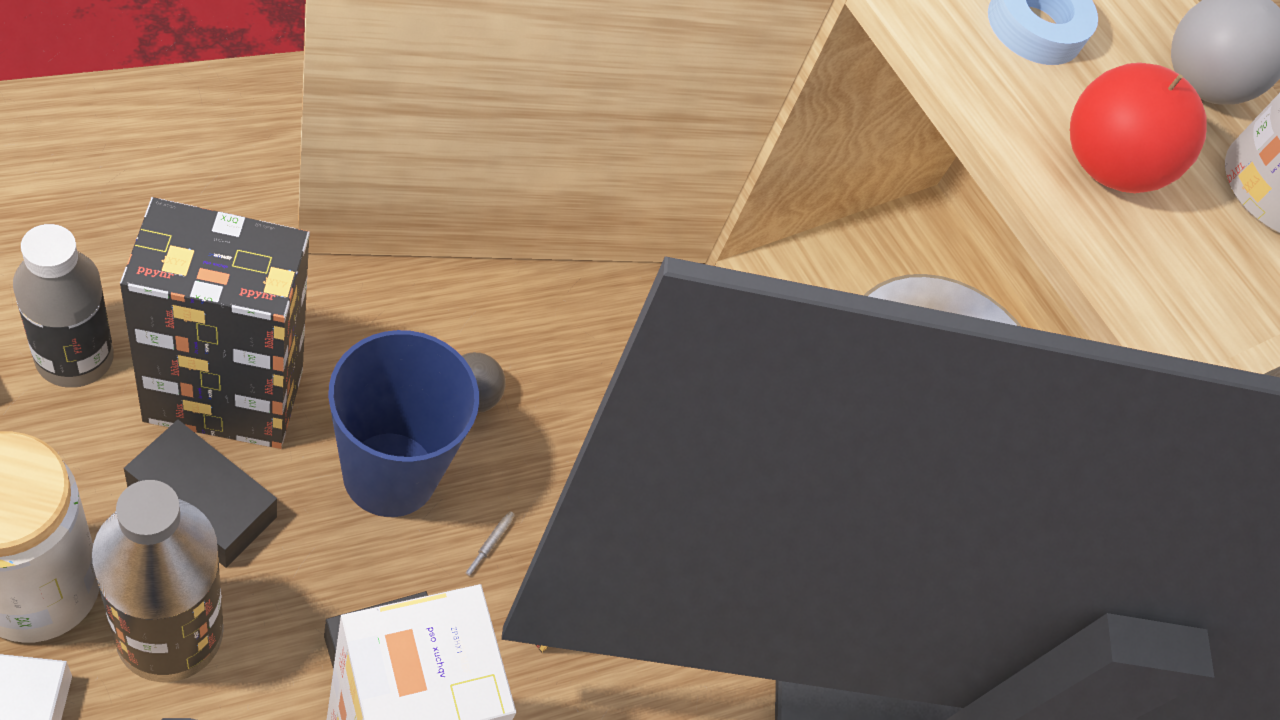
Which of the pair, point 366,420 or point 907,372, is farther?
point 366,420

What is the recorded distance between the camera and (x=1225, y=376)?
19.64 inches

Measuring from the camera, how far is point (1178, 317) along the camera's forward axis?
74.8 cm

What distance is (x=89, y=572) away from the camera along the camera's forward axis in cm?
80.7

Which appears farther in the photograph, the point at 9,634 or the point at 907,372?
the point at 9,634

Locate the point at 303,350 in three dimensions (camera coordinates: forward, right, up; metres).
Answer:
(0.933, -0.228, 0.006)

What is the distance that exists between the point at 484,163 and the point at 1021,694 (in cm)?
48.4

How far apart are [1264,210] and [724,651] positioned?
398mm

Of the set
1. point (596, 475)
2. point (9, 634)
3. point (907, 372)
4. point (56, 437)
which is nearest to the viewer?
point (907, 372)

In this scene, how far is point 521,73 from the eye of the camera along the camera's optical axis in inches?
33.98

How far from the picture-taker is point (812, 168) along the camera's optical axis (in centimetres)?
101.3

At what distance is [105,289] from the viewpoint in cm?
95.5

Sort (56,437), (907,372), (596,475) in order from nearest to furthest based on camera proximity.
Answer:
(907,372)
(596,475)
(56,437)

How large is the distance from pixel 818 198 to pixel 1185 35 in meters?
0.321

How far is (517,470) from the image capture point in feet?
3.147

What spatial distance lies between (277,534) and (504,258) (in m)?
0.277

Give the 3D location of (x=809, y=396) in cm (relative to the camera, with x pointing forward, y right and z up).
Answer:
(52.6, 6.5, -1.4)

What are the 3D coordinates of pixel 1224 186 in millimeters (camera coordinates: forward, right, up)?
(808, 344, 102)

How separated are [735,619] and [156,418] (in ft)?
1.381

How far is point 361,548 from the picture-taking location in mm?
905

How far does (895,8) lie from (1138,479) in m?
0.367

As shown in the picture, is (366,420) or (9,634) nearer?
(9,634)

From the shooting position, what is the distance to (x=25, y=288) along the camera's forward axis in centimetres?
83.0
